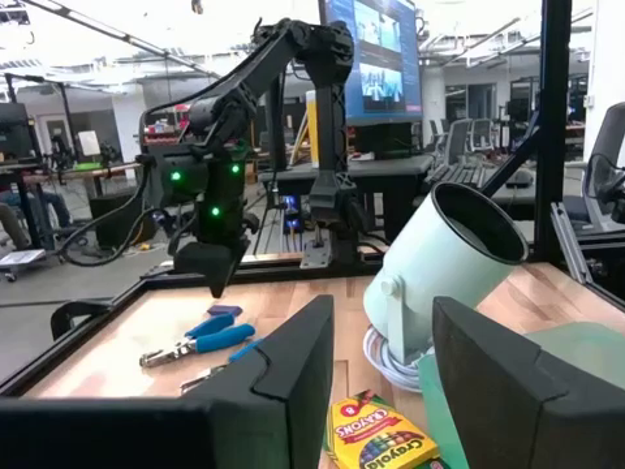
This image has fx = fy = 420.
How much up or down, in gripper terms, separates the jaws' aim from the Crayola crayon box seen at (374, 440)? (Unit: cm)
21.1 centimeters down
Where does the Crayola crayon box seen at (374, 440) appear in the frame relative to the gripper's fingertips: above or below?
below
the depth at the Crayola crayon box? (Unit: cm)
33.6 centimeters
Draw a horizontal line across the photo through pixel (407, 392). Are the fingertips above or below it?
above
